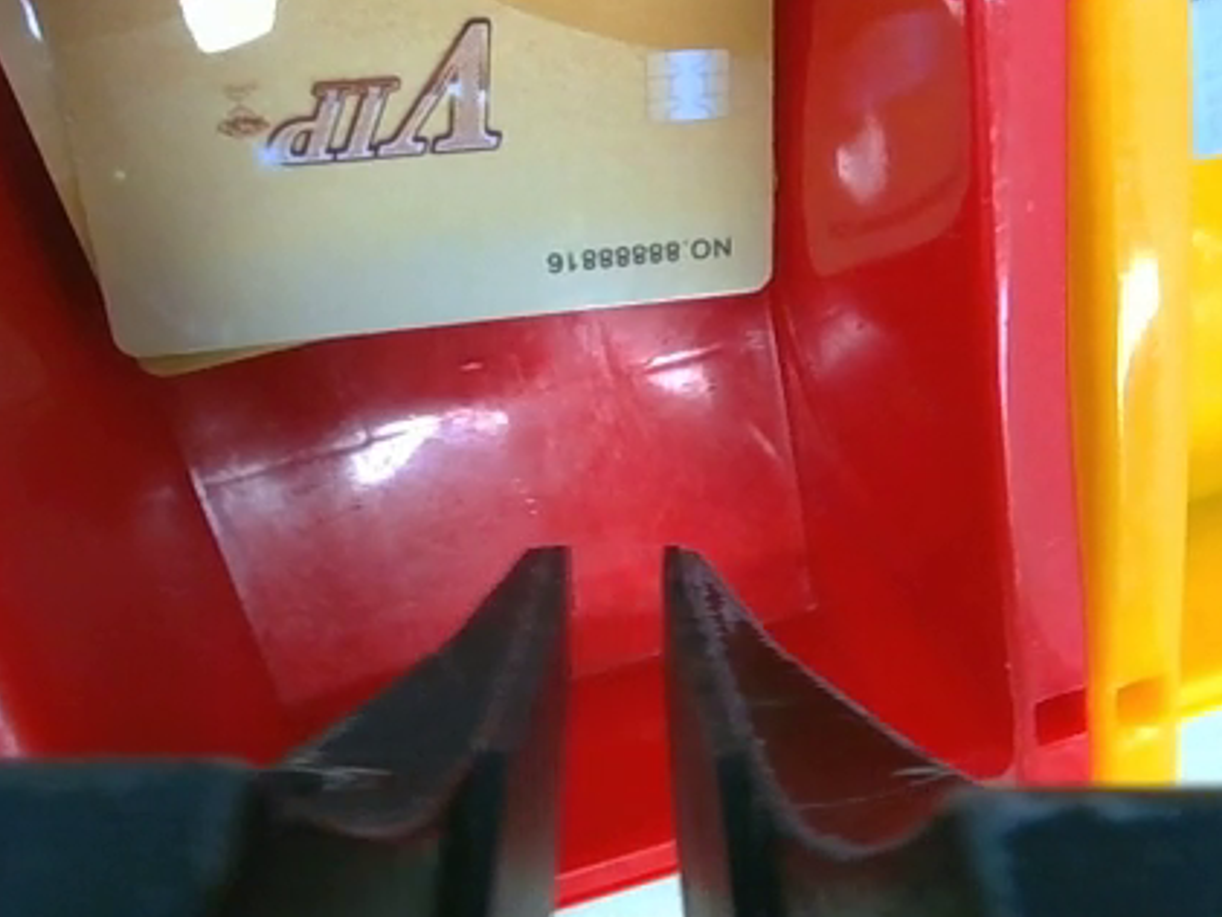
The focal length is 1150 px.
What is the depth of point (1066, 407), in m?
0.118
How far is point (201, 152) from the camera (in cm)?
13.4
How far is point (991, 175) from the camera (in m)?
0.107
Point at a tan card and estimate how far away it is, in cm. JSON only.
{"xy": [372, 100], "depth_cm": 13.5}
